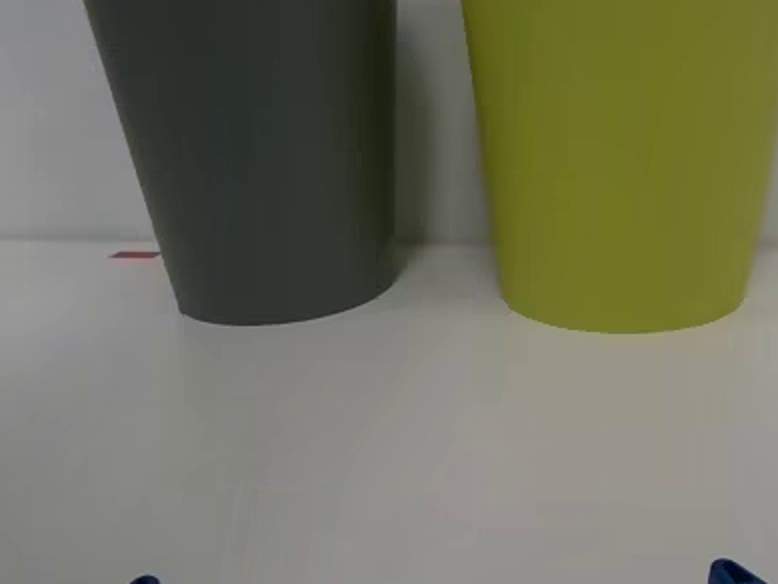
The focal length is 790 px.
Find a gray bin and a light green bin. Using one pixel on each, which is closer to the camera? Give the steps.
Gray bin: pixel (255, 103), depth ~ 44.0 cm
Light green bin: pixel (631, 79), depth ~ 38.8 cm
Depths: 38.8 < 44.0
Closer to the camera: light green bin
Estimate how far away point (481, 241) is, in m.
0.644
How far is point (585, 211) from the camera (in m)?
0.428
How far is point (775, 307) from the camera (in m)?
0.478
